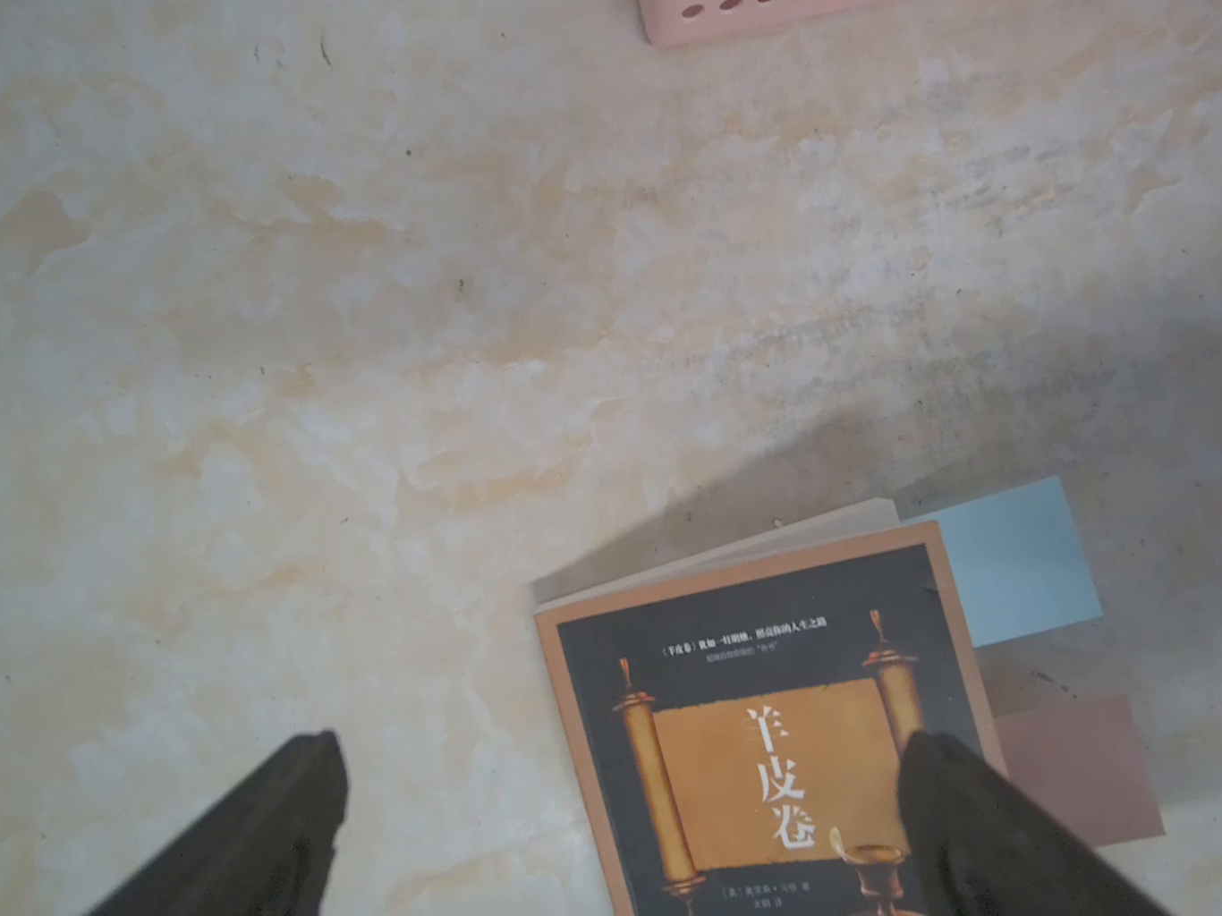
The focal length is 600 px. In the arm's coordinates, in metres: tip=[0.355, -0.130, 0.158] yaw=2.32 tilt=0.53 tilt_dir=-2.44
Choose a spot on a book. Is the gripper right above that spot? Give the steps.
Book: at (747, 672)
Going straight down, the gripper lands at: (586, 557)
Offset right in the image ~ 0.053 m
Offset up in the image ~ -0.029 m
Image right, in the arm's axes = (cos(yaw), sin(yaw)) = (cos(2.32), sin(2.32)) = (-0.681, 0.732)
Image up, in the arm's axes = (-sin(yaw), cos(yaw)) = (-0.732, -0.681)
Move = offset right * image right + offset up * image up = 0.053 * (-0.681, 0.732) + (-0.029) * (-0.732, -0.681) = (-0.015, 0.059) m
New position = tip + move = (0.355, -0.130) + (-0.015, 0.059) = (0.340, -0.071) m
Length of the move = sqrt((-0.015)**2 + 0.059**2) = 0.061 m
Lined up (within 0.02 m)? 0.061 >= 0.02, so no
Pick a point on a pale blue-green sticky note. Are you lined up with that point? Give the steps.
Pale blue-green sticky note: at (1009, 533)
Going straight down, the gripper lands at: (586, 557)
Offset right in the image ~ 0.155 m
Offset up in the image ~ 0.011 m
Image right, in the arm's axes = (cos(yaw), sin(yaw)) = (cos(2.32), sin(2.32)) = (-0.681, 0.732)
Image up, in the arm's axes = (-sin(yaw), cos(yaw)) = (-0.732, -0.681)
Move = offset right * image right + offset up * image up = 0.155 * (-0.681, 0.732) + 0.011 * (-0.732, -0.681) = (-0.114, 0.106) m
New position = tip + move = (0.355, -0.130) + (-0.114, 0.106) = (0.241, -0.024) m
Length of the move = sqrt((-0.114)**2 + 0.106**2) = 0.156 m
Lined up (within 0.02 m)? 0.156 >= 0.02, so no
